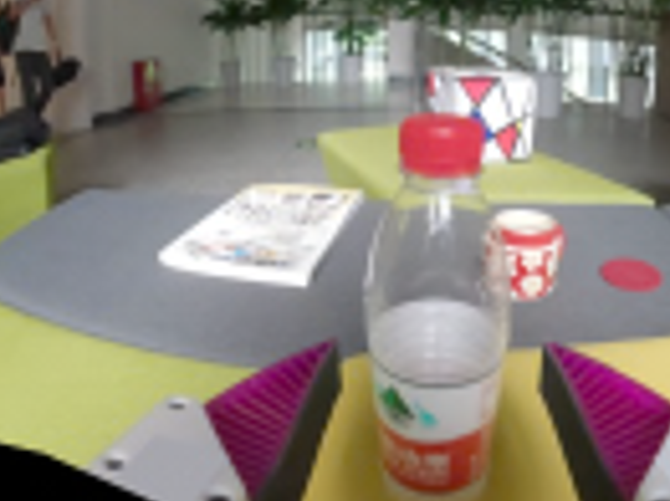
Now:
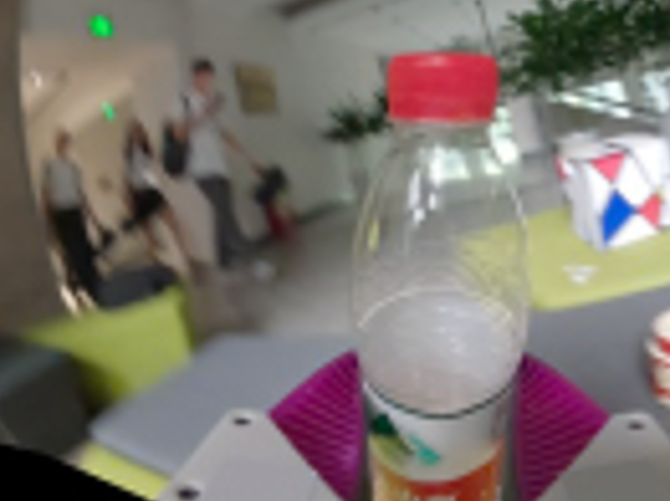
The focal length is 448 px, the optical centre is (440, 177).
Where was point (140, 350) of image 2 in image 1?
[6, 205]
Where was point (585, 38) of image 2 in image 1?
out of view
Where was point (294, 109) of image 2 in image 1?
out of view
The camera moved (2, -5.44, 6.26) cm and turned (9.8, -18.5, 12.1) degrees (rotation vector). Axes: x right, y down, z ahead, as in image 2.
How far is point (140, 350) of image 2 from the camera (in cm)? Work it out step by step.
Match in image 1: (6, 205)
Lens distortion: too large to triangulate
Depth by eye ~ 128.0 cm
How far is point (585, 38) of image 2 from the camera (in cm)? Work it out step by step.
Match in image 1: out of view, so can't triangulate
Depth by eye ~ 345.0 cm
